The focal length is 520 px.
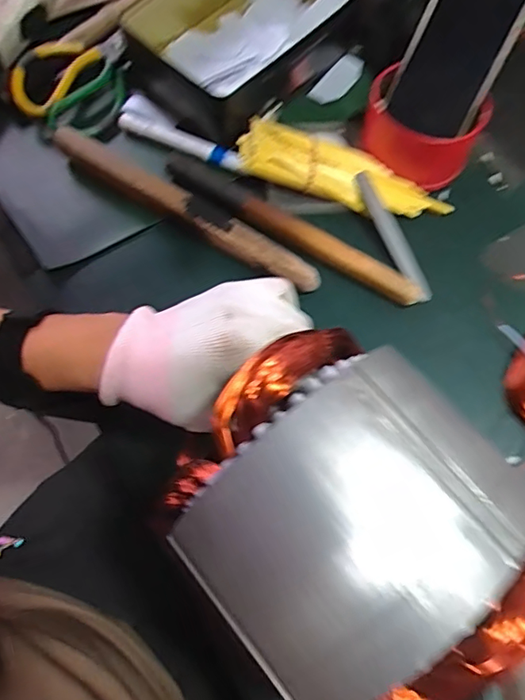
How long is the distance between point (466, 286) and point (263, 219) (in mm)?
194

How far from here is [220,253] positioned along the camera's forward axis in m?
0.478

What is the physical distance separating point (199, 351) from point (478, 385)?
0.263 m

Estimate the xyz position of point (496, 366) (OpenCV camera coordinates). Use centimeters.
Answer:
(20.0, 1.4, 44.2)

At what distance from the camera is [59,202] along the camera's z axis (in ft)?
1.585

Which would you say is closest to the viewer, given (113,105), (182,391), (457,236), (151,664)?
(182,391)

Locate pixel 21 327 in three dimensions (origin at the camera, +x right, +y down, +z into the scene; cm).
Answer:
(-15.1, -1.4, 32.3)

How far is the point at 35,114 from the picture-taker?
1.680 ft

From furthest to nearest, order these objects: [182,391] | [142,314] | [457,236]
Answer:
1. [457,236]
2. [142,314]
3. [182,391]

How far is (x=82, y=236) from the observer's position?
1.547 feet

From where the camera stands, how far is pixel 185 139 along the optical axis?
0.498 m

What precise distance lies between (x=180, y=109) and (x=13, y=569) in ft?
1.545

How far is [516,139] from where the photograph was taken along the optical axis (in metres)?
0.529

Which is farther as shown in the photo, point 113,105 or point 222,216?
point 113,105

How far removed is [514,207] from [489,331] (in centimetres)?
13.4

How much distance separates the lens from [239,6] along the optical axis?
0.556 m

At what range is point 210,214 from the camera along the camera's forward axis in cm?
45.5

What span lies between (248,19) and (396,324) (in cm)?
37.1

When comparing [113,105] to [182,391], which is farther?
[113,105]

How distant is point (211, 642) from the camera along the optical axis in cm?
37.8

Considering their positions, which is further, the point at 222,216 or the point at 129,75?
the point at 129,75

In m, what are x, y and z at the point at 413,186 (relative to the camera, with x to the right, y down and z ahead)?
(0.142, -0.154, 0.488)

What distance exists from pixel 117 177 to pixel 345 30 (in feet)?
0.943
